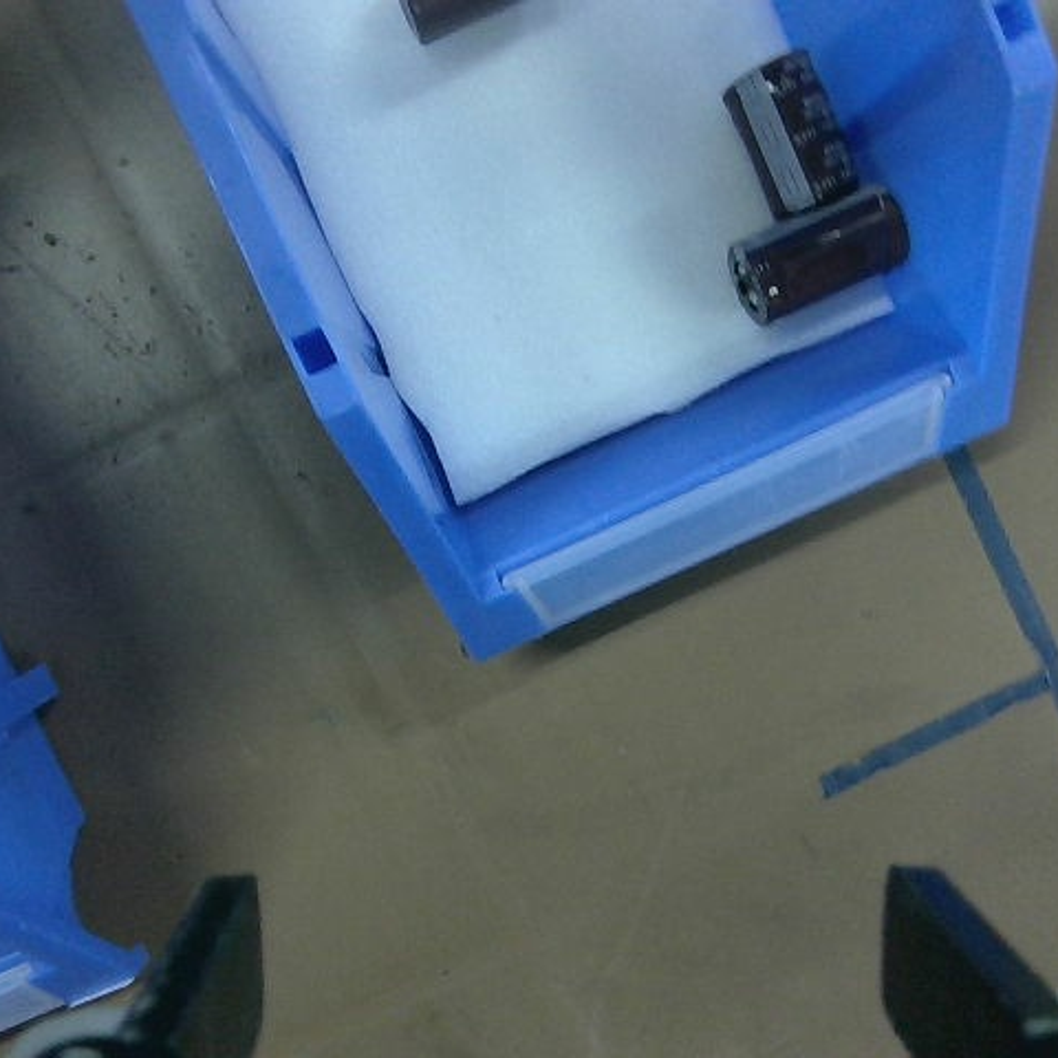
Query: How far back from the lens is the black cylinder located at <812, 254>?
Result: That's 346 millimeters.
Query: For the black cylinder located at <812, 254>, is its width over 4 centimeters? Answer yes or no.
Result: No
